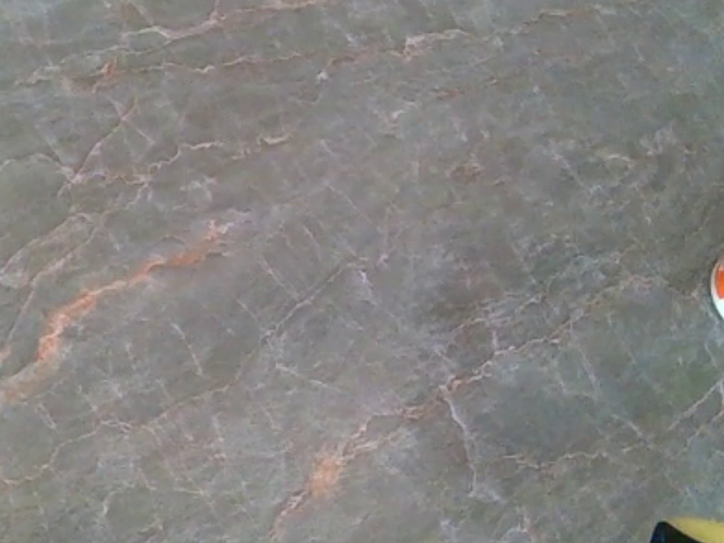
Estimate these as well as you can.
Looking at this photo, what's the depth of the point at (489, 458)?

roughly 30.0 centimetres

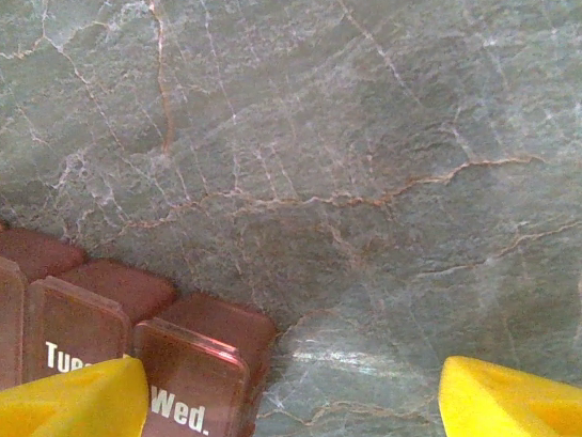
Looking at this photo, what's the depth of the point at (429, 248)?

roughly 9.0 centimetres

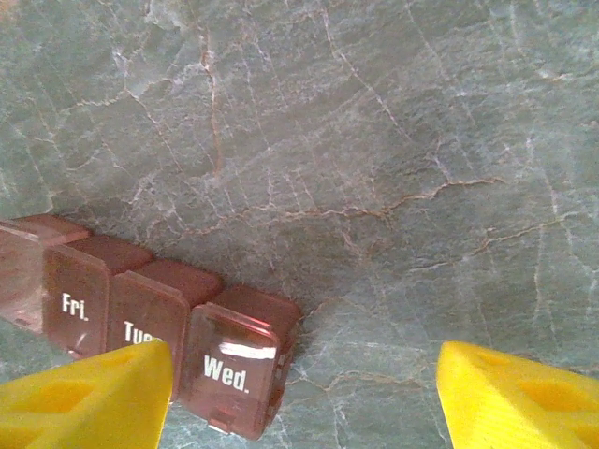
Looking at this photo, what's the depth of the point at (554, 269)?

roughly 9.3 centimetres

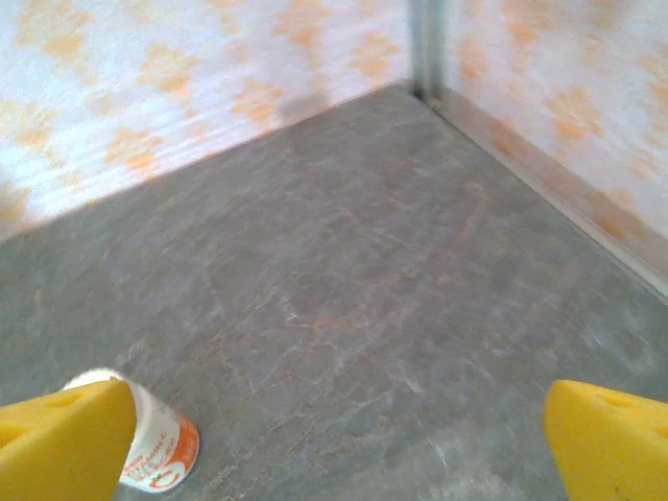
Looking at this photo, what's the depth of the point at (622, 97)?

roughly 29.2 centimetres

